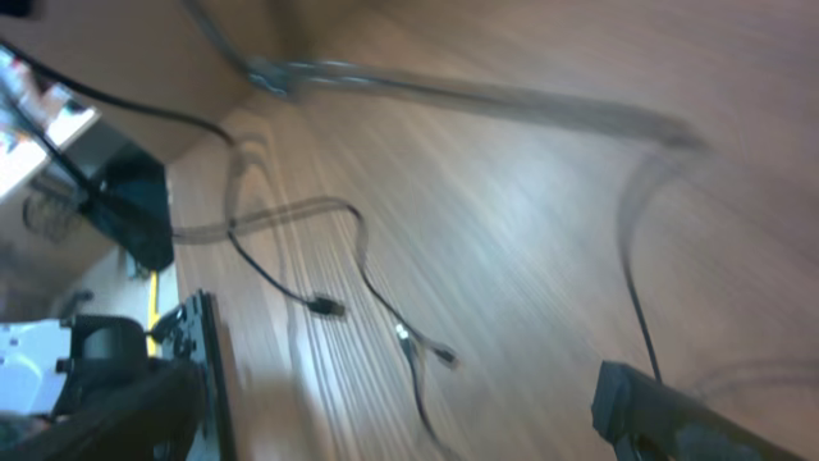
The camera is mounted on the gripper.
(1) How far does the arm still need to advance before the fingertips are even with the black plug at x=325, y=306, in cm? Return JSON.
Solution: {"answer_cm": 31.9}
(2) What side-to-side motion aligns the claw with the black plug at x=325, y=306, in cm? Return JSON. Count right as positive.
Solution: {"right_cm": -9.2}
